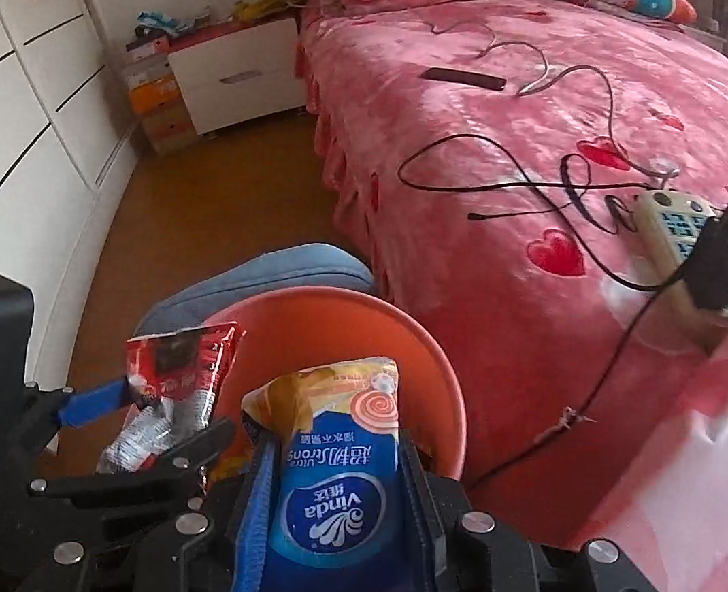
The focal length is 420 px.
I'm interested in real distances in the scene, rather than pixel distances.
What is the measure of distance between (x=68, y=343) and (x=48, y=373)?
135mm

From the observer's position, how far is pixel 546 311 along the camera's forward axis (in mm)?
284

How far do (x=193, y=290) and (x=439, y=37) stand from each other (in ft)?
2.879

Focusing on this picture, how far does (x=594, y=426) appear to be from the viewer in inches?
8.83

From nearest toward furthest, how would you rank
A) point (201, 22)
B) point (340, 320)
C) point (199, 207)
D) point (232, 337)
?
point (232, 337) → point (340, 320) → point (199, 207) → point (201, 22)

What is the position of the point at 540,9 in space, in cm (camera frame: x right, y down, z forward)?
(62.3, -101.8, 112.1)

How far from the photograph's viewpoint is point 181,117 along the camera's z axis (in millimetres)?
1532

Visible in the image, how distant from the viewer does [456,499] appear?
0.085m

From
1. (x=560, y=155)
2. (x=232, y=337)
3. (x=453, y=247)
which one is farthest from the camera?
(x=560, y=155)

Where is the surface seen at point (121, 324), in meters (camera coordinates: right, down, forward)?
(-0.663, 0.064, 1.011)

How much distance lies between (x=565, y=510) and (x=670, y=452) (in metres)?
0.132

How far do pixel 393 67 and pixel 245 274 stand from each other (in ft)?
1.784

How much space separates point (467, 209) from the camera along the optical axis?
1.250 feet

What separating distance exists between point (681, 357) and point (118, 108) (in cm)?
204.5

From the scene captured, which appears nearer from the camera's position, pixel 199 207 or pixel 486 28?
pixel 486 28

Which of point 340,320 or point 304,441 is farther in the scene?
point 340,320

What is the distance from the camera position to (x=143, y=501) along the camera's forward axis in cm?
12.5

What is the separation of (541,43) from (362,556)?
1080 mm

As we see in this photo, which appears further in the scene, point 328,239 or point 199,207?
point 199,207

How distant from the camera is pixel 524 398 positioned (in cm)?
26.6

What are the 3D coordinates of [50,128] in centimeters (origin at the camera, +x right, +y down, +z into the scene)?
(-99.3, -57.8, 99.3)

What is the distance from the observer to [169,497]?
5.17 inches

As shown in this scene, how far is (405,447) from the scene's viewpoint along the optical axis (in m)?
0.103
